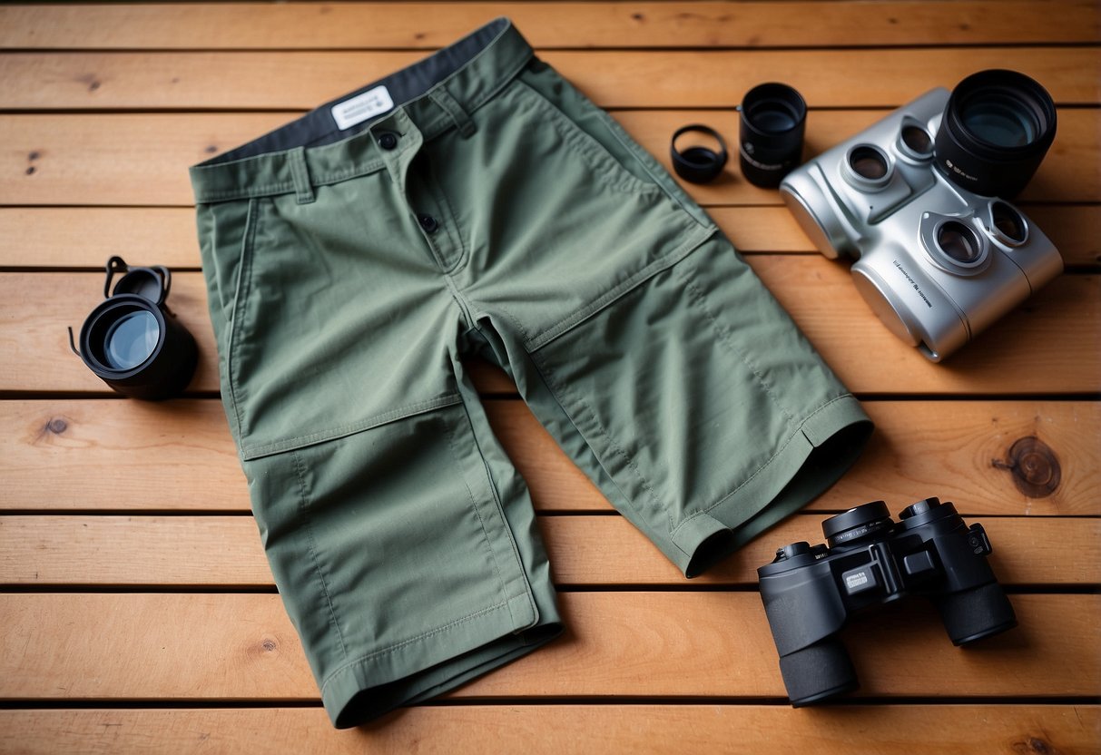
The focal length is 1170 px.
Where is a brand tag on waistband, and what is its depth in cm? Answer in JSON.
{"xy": [362, 107], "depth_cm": 85.7}
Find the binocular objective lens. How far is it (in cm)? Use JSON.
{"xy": [1000, 120], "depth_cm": 84.5}
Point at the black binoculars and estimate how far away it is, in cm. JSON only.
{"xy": [872, 583], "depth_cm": 72.8}
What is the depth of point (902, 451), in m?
0.83
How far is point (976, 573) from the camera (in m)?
0.74
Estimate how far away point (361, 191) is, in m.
0.83
